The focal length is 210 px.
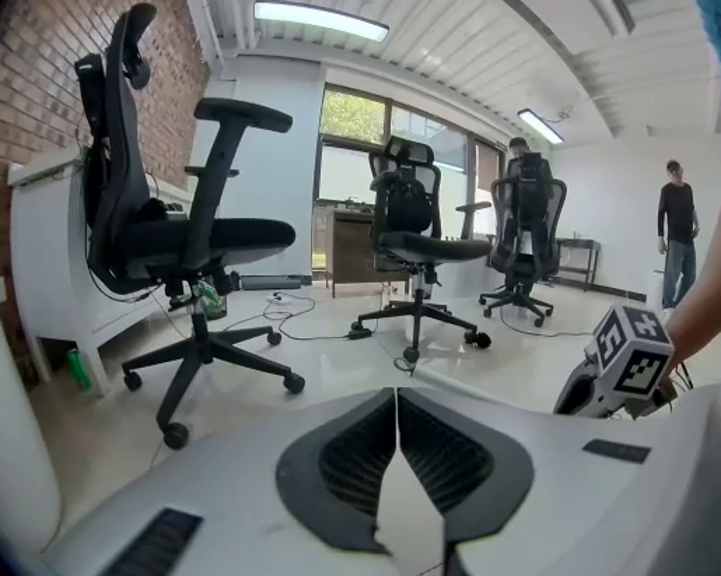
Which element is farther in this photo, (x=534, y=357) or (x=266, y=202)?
(x=266, y=202)

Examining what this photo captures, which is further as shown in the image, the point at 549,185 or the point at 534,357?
the point at 549,185

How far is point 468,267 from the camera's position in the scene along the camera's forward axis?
77.73 inches

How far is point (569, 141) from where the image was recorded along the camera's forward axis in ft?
7.61

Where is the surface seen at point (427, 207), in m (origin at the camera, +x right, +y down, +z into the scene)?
(0.436, -0.535, 1.288)

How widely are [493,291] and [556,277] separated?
2.53m

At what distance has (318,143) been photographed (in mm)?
2331

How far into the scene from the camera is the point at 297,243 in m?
2.38

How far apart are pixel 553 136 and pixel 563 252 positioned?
81.91 inches

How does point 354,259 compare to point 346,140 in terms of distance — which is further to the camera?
point 346,140

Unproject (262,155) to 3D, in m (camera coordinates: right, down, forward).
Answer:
(-1.125, -1.441, 2.039)

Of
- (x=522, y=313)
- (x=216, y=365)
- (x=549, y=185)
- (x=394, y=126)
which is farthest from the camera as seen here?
(x=394, y=126)

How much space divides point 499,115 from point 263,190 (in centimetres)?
395.6

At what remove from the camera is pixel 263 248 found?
0.57 metres

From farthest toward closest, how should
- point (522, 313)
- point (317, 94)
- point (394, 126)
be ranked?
point (394, 126) → point (317, 94) → point (522, 313)

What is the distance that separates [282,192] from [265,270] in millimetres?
892

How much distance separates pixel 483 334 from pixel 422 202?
907 mm

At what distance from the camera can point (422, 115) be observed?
2.63 m

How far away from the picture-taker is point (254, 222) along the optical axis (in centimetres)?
53.2

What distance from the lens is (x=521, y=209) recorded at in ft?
3.72

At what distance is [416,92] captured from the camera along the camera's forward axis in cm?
223.0

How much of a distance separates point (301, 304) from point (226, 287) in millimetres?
1028

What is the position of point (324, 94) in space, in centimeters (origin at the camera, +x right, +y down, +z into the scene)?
(-55.2, -247.2, 212.8)
